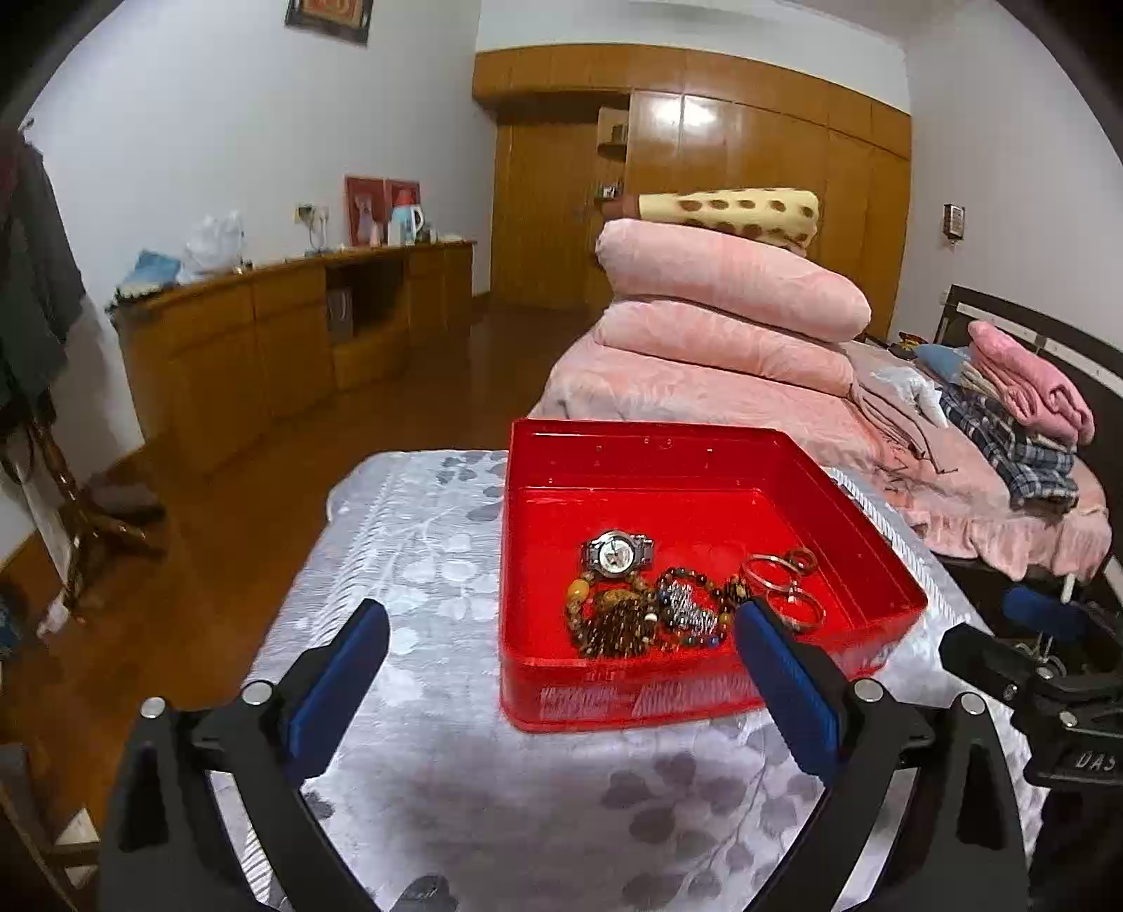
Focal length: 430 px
Q1. Jaw opening for the watch? A rough figure will do.
A1. 0.03 m.

Q2. Which is the more distant of the watch and the red box?
A2. The red box.

Q3. Report the depth value at the wooden dresser at (228, 356). A rough figure will do.
A3. 1.08 m.

Q4. Not the pixel distance, the real one: how far is the watch at (614, 552) from the red box at (715, 495)? A rough figure will do.
A4. 0.16 m.

